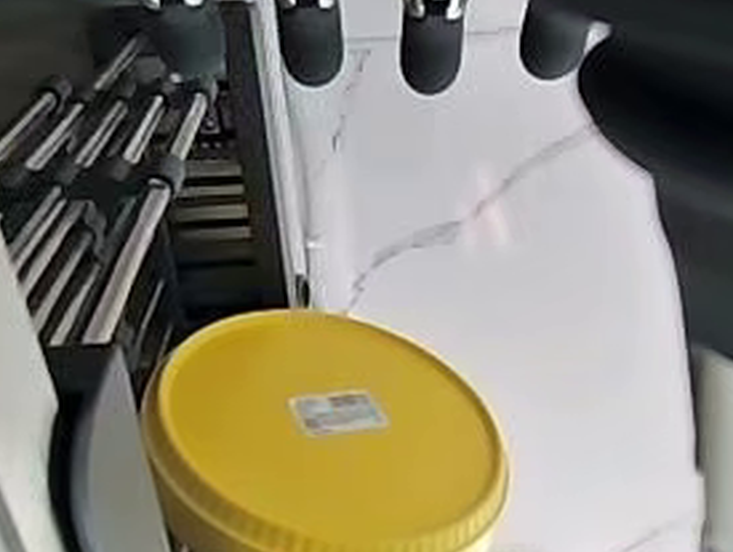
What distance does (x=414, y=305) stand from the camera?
75.0cm

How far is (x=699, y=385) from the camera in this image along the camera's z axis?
0.269 feet

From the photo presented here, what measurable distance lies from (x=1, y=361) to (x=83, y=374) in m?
0.026

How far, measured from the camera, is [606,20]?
63 millimetres

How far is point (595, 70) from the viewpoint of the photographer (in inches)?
2.77

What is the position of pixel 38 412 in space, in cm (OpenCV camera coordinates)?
(-6.2, 2.5, 16.3)

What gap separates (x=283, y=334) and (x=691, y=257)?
42.5 centimetres

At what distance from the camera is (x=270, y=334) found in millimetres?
488

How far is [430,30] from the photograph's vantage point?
16.8 centimetres

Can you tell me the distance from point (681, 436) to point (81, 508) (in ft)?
2.549

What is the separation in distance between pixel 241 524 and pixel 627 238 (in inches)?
18.52

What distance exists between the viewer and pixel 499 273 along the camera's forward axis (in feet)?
2.411

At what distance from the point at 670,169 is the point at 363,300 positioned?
681 millimetres

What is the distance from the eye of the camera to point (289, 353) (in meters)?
0.475

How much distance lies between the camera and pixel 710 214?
0.066 metres

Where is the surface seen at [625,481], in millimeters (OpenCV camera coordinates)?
(273, 217, 871)

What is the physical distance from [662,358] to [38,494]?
28.12 inches

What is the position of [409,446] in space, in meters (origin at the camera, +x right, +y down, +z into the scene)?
(0.022, 0.088, 0.431)
